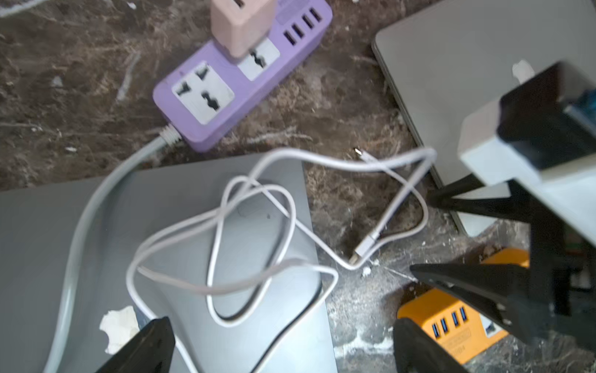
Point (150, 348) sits 76 millimeters from the camera.
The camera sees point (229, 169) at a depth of 197 millimeters.
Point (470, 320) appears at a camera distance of 229 millimeters.
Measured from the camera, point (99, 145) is 183 millimeters away.
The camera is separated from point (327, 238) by 230 millimeters.
